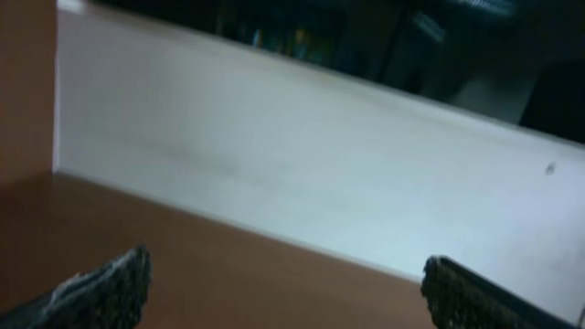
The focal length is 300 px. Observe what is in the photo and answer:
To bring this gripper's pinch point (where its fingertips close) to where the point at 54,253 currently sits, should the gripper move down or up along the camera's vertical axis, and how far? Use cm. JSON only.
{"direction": "down", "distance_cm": 10.2}

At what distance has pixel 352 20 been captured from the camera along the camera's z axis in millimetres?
599

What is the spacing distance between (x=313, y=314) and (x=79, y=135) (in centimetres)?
61.5

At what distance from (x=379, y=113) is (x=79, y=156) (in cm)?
65.7

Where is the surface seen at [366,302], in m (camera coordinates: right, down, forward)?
(0.135, 0.255, 0.546)

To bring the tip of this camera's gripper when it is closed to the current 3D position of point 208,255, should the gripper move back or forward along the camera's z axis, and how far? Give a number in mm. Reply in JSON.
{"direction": "forward", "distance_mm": 452}

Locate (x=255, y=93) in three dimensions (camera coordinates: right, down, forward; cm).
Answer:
(-7.4, -13.9, 58.2)

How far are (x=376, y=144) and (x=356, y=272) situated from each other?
273 mm

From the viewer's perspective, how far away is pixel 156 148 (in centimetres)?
63.7

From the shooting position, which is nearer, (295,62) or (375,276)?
(295,62)

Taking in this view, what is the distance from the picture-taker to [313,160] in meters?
0.60

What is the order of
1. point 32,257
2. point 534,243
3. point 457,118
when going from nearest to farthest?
point 32,257 < point 457,118 < point 534,243

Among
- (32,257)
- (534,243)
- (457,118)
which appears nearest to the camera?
(32,257)

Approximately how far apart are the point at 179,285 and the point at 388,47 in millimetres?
586

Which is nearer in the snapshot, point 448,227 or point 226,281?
point 226,281

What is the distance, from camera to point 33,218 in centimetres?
50.3

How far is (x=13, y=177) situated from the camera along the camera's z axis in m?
0.59

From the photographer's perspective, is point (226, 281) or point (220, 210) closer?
point (226, 281)

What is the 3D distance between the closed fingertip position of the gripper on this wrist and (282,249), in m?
0.56

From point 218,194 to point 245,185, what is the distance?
0.07m

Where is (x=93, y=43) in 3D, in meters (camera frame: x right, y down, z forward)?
(-0.404, -0.246, 0.595)

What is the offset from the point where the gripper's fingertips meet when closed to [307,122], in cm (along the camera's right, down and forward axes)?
(2.9, -11.6, 49.1)

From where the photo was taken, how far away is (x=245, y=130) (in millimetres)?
604

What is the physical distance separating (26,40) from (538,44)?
978 millimetres

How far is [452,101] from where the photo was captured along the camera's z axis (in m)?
0.62

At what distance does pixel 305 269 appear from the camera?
23.27 inches

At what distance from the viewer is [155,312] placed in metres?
0.40
